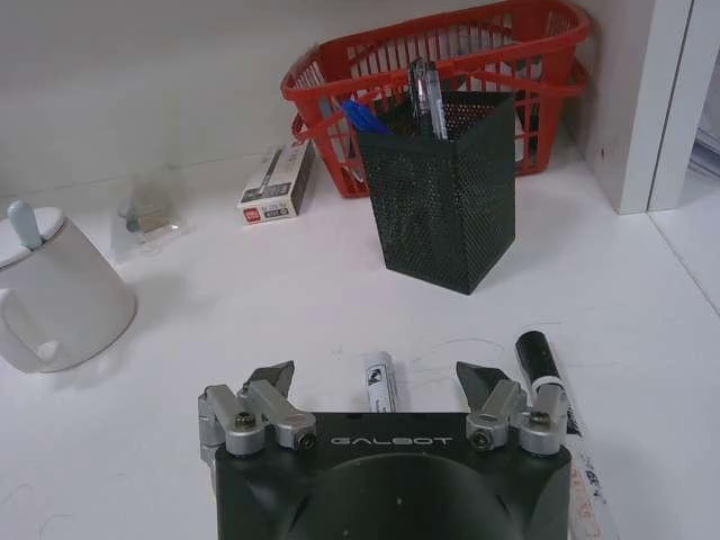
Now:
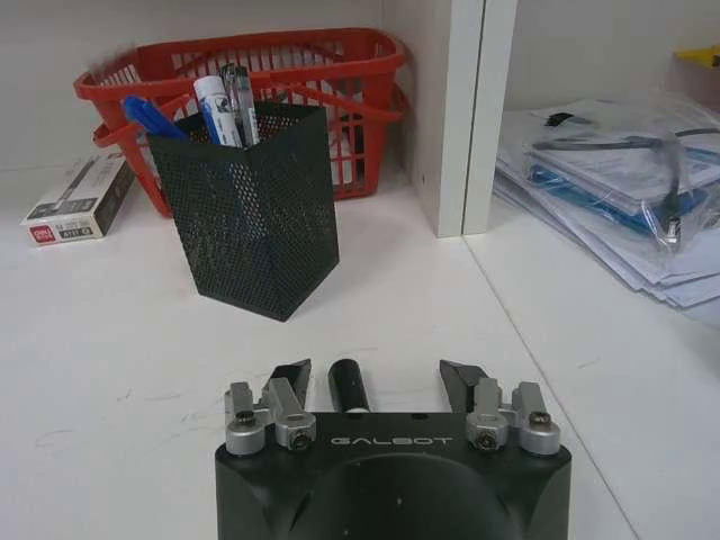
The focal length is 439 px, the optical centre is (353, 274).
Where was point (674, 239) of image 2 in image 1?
out of view
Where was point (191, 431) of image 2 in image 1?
[396, 383]
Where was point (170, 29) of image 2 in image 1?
[345, 24]
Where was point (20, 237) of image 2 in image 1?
[235, 218]
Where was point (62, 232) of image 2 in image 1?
[266, 212]
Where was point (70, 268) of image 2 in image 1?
[276, 243]
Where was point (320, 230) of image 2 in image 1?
[501, 210]
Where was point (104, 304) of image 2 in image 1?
[308, 274]
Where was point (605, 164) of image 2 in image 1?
out of view
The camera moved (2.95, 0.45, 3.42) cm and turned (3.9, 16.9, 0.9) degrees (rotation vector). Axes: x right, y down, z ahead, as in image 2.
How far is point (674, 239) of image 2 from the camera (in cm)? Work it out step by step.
Same point in image 1: out of view, so can't triangulate
Depth ≈ 26.9 cm
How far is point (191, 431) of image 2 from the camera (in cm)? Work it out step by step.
Same point in image 1: (396, 383)
Lens distortion: small
With the camera's turn undone = (396, 383) rotated by (-3.9, -16.9, -0.9) degrees = (267, 418)
Disparity in x = 267 − 191 = 76 px
Pixels from centre = 267 − 353 = -86 px
Depth = (focal length × move right − pixels from centre × move ahead) / disparity = (439 × 2.95 − (-86) × 3.42) / 76 = (1295.05 − (-294.12)) / 76 = 1589.17 / 76 = 20.9 cm
